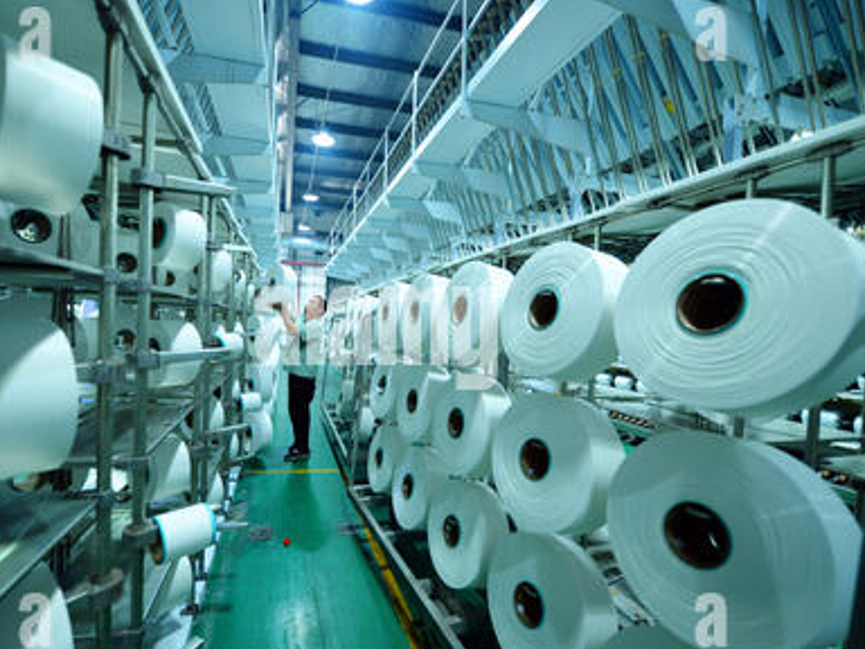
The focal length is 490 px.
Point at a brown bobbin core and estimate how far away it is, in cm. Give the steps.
Position in the image: (710, 303)
Endpoints: (679, 318), (742, 289)
Size in pixels = √((742 − 679)² + (318 − 289)²) = 69 px
Real size ≈ 8.5 cm
Distance from the camera = focal length × real size / size in pixels = 490 × 8.5 / 69 = 60.4 cm
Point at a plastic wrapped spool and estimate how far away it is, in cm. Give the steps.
Position in the image: (735, 541)
Endpoints: (620, 472), (850, 614)
Size in pixels = √((850 − 620)² + (614 − 472)²) = 270 px
Real size ≈ 30.4 cm
Distance from the camera = focal length × real size / size in pixels = 490 × 30.4 / 270 = 55.2 cm
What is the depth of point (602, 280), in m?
0.710
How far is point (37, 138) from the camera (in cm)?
53.8
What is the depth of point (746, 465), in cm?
55.9
